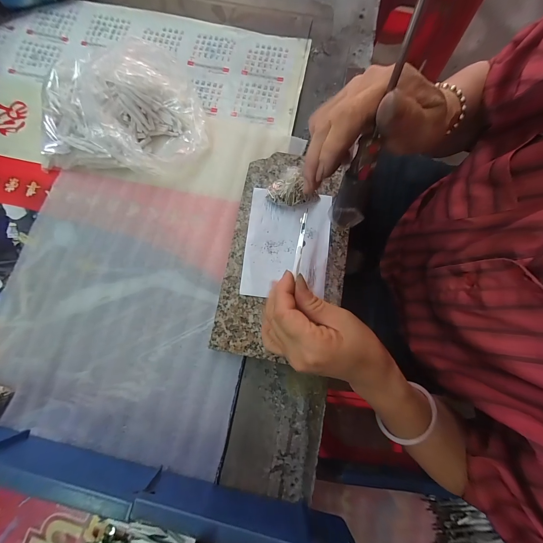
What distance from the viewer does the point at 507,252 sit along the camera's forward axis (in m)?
0.228

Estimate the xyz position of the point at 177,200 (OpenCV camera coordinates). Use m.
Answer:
(-0.122, -0.093, 0.331)

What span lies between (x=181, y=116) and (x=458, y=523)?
0.721 metres

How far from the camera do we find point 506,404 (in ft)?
0.689

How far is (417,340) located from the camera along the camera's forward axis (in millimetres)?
343

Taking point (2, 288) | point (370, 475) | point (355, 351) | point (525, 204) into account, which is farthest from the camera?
point (370, 475)

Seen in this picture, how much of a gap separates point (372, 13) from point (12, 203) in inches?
23.09

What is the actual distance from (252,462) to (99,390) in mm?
189

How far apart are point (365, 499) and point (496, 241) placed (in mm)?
450

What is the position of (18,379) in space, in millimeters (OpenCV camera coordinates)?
(-284, 121, 285)

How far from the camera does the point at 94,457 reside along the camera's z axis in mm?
265

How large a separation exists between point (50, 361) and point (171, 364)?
0.137m

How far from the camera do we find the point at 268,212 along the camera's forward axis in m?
0.298

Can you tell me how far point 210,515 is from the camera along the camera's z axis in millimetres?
208

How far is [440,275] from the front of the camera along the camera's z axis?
0.966 feet

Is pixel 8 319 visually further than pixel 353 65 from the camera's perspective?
No

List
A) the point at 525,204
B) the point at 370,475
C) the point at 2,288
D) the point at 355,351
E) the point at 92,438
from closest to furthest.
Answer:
1. the point at 355,351
2. the point at 525,204
3. the point at 92,438
4. the point at 2,288
5. the point at 370,475

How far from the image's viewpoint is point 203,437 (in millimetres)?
278

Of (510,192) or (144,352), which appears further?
(144,352)

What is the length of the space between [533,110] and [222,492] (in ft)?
1.477

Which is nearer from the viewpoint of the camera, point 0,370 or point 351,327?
point 351,327

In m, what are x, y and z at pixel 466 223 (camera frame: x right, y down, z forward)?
(0.208, -0.051, 0.271)

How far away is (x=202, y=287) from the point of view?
30.9cm
